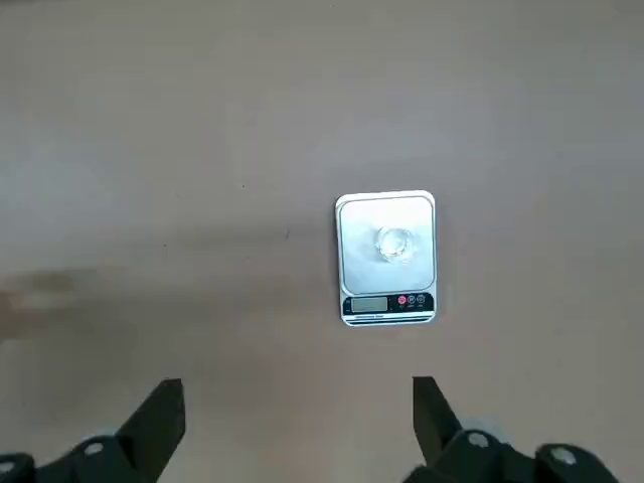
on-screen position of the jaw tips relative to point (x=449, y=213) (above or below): Below.
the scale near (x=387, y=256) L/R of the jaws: Right.
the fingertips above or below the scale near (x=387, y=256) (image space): Below.
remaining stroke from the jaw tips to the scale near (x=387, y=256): 0.42 m.
